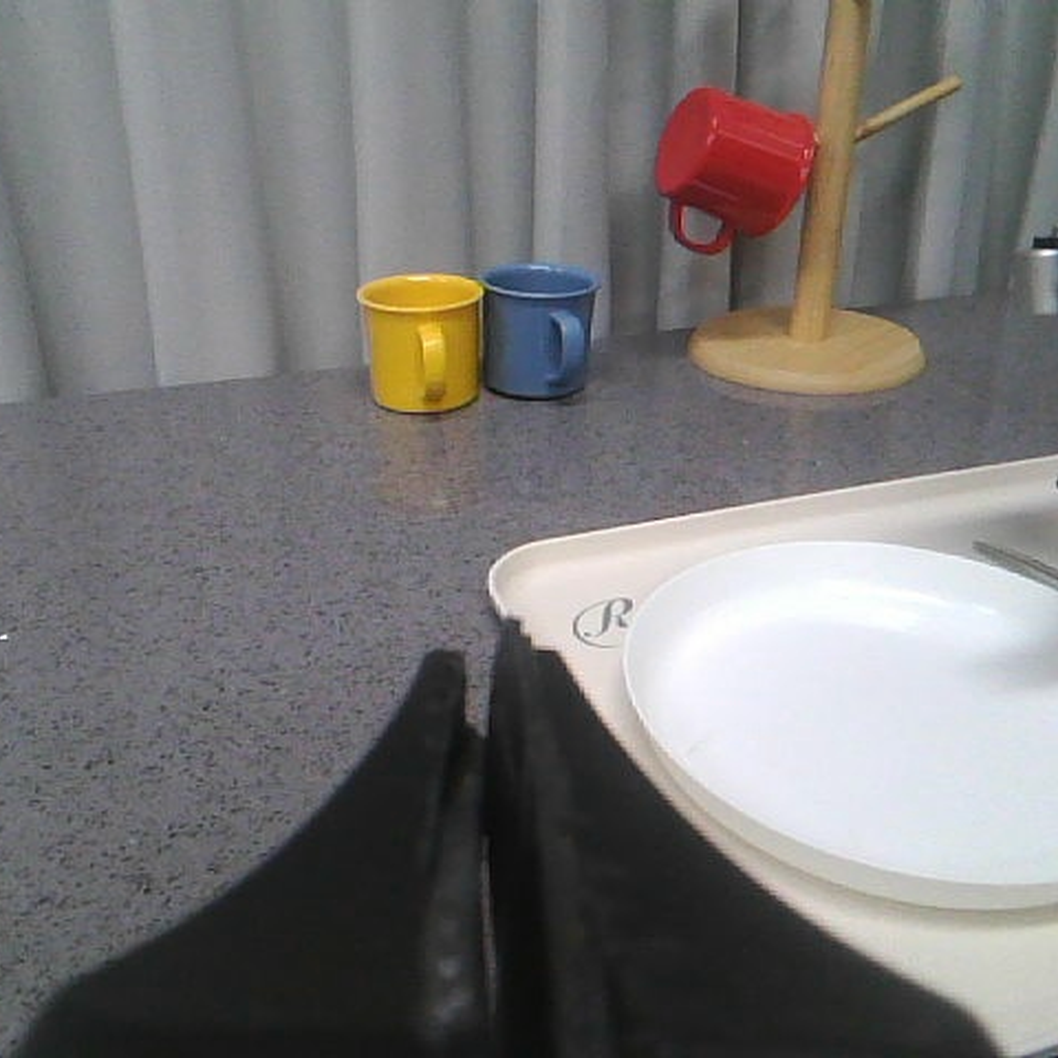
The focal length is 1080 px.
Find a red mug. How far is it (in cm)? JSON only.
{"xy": [737, 162], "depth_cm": 62.1}
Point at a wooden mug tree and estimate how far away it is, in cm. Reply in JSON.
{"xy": [810, 309], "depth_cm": 70.9}
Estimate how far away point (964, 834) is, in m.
0.32
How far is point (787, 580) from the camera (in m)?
0.44
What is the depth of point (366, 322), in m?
0.64
